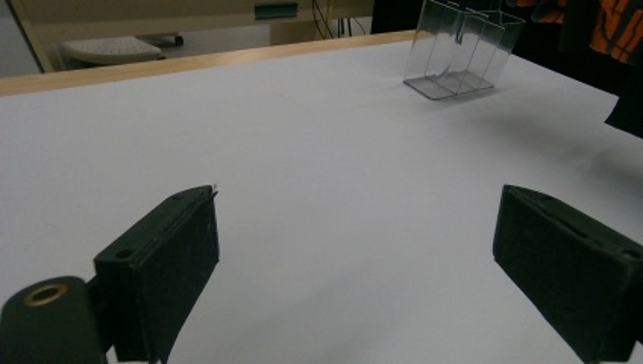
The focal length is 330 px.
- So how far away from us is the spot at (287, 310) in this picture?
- Around 181 millimeters.
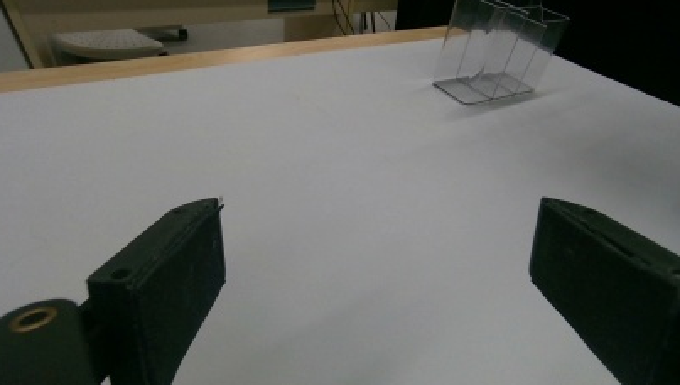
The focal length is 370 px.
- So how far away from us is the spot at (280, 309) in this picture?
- Around 191 millimeters.
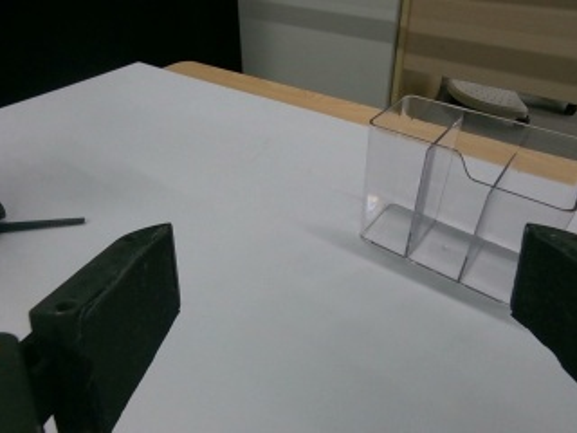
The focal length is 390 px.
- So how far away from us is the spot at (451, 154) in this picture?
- Around 224 millimeters.
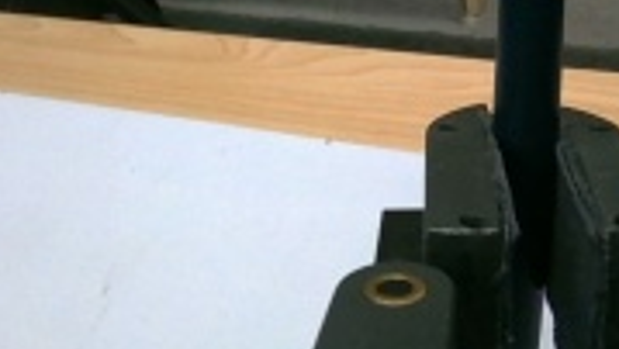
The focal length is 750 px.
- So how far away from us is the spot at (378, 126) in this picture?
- Around 359 millimeters.
